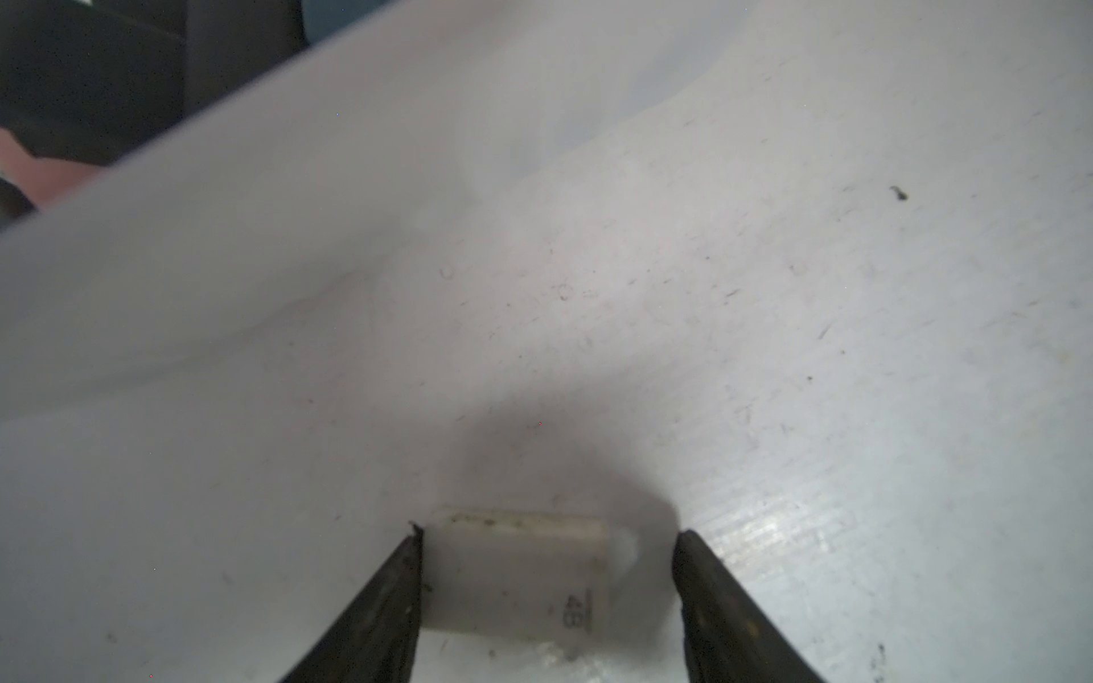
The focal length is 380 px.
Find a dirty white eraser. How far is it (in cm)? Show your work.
Pixel: (514, 570)
Opposite edges: (423, 570), (609, 585)
Size in pixels = √((609 - 423)² + (585 - 570)²) = 187 px
Physical size ≈ 4.3 cm
Depth = focal length × physical size / size in pixels = 380 × 4.3 / 187 = 8.7 cm
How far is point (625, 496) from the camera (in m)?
0.094
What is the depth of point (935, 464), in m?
0.087
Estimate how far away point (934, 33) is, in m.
0.087
